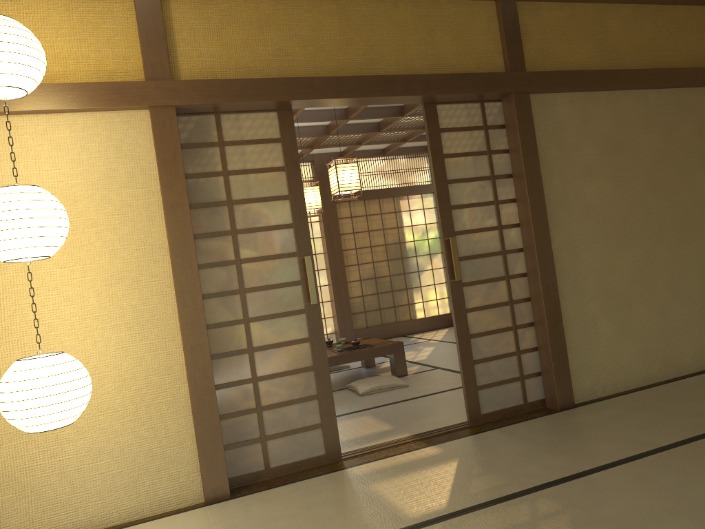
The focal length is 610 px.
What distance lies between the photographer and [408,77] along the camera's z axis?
13.0ft

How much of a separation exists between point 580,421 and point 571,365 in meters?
0.55

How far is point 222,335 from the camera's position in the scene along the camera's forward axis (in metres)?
3.64

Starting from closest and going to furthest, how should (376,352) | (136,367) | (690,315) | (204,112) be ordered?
(136,367) < (204,112) < (690,315) < (376,352)

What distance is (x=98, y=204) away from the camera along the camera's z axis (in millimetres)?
3324

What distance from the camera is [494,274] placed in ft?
14.2

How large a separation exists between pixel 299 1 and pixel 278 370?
2291 millimetres

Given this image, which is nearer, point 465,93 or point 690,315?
point 465,93

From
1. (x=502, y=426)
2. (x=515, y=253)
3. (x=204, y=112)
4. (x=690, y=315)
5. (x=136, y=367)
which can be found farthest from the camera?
(x=690, y=315)

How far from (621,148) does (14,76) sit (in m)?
4.02

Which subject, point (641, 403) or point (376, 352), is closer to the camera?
point (641, 403)

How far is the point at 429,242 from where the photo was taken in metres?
10.0

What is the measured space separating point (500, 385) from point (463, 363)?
348mm

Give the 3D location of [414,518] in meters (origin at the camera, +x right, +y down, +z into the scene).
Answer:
(0.28, 1.16, 2.79)

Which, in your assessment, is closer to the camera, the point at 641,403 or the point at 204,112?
the point at 204,112

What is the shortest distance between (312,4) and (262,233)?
57.9 inches

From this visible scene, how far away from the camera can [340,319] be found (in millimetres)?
9313

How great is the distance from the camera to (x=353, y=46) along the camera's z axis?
3.90m

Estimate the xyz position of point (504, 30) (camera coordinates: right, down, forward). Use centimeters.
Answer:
(106, -163, 425)

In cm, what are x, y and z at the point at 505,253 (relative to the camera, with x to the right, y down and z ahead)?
(109, -8, 435)

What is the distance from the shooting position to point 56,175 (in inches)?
128

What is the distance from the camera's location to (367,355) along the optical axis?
20.2ft

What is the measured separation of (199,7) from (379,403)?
3.34 metres
